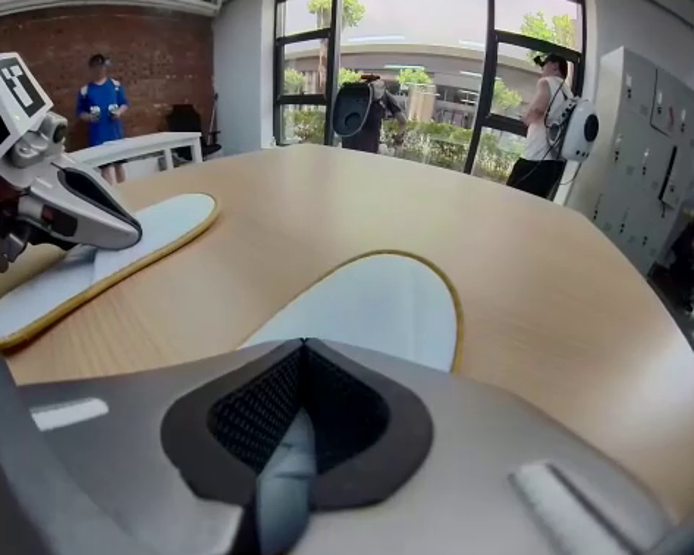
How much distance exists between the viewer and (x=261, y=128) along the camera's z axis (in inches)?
89.29

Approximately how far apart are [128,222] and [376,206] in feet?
0.945

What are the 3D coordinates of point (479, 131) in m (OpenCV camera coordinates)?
(1.265, -1.252, 1.623)

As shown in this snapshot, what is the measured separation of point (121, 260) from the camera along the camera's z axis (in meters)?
0.125

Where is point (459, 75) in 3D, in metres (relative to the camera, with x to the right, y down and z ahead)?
(1.141, -1.766, 1.436)

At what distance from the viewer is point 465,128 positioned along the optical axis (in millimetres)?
1719

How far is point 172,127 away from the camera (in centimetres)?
187.4

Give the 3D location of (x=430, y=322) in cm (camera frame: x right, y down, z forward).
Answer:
(5.2, 2.9, 13.9)

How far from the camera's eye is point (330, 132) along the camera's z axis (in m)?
2.148

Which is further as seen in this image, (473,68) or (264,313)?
(473,68)

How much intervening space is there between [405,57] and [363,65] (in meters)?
0.463

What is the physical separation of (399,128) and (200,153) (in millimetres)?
1890

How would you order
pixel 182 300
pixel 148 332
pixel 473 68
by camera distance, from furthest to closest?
pixel 473 68 > pixel 182 300 > pixel 148 332

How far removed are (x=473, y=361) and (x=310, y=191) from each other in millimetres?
289

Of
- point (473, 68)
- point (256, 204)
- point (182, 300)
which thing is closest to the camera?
point (182, 300)

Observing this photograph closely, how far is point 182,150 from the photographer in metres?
2.091

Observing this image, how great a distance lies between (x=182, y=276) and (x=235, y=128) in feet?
11.169

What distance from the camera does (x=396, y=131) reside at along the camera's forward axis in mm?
1932

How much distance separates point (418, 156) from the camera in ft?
6.815

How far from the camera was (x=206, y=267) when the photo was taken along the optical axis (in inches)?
5.90

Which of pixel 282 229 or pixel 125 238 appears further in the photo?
pixel 282 229

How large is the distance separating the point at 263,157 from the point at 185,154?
113.03 inches

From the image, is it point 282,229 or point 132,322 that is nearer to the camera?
point 132,322
